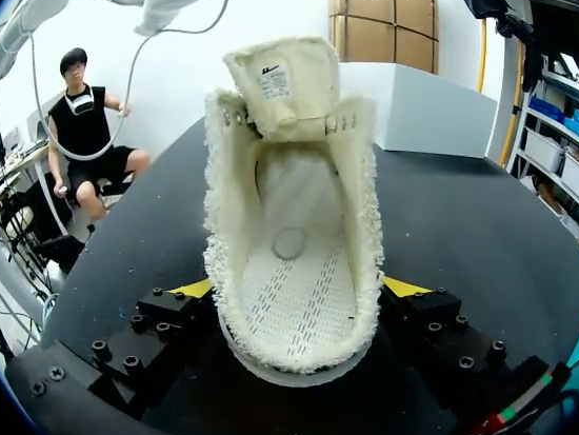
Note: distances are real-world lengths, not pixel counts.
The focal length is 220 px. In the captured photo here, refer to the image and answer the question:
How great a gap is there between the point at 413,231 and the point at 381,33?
1.48m

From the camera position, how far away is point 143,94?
1207 mm

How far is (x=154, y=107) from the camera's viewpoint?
1286 mm

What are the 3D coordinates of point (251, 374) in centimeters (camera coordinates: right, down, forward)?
(-2.0, 7.6, 8.7)

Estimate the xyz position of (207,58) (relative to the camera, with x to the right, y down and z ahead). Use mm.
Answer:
(-569, -1038, 1131)

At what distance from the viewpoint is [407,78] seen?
24.6 centimetres

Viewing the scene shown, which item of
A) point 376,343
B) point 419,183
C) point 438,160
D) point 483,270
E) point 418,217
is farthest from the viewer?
point 438,160

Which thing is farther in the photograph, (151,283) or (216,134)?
(151,283)

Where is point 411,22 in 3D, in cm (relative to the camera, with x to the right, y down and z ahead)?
(80.0, -129.6, 88.2)

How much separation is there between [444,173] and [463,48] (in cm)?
146.2

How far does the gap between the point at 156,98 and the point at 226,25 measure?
0.72m

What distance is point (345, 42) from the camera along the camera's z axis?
3.288 ft

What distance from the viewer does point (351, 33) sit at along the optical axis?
96.4cm

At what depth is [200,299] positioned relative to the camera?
7.9cm

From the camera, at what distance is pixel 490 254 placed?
136 mm

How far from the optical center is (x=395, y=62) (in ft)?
3.50

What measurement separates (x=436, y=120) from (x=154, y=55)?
1738mm

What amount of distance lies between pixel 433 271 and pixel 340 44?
1.40 meters

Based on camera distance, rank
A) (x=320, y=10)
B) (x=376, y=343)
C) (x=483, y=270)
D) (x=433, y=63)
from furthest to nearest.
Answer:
(x=433, y=63), (x=320, y=10), (x=483, y=270), (x=376, y=343)

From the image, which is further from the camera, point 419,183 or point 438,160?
point 438,160

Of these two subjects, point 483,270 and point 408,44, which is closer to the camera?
point 483,270

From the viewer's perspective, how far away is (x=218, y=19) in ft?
3.16

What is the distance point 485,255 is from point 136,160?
59.24 inches
